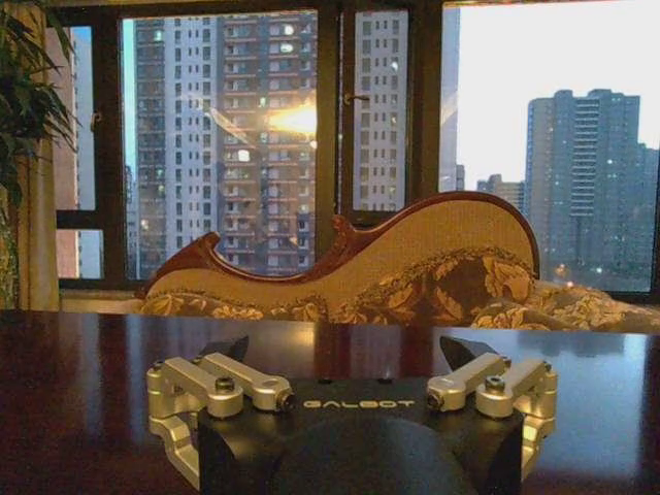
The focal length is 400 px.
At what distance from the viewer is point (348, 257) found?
1.650 metres

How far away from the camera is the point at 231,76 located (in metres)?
2.412

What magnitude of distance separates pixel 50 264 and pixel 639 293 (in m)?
3.356

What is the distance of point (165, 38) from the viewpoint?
7.937 feet

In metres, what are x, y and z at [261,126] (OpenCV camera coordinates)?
(-0.397, -0.736, 2.420)

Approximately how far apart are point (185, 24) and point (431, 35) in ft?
4.762

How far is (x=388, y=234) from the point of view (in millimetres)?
1613

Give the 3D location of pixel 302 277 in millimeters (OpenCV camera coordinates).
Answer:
(-102, 117, 1649)

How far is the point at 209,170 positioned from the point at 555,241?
2065 mm

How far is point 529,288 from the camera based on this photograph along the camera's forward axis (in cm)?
130.1

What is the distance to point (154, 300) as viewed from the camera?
1.478 metres

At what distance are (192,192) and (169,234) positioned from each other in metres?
0.300

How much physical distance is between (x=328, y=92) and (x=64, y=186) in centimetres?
174.0

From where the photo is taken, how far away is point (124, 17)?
7.900ft

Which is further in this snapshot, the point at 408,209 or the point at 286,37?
the point at 286,37

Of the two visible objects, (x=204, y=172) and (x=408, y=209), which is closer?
(x=408, y=209)

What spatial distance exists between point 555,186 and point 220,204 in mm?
1952

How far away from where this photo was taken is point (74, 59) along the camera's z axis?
242.0 centimetres

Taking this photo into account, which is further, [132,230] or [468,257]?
[132,230]

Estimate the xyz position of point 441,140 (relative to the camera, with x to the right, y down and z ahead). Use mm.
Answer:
(651, -620, 2311)

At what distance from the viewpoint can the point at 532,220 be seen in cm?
228.9
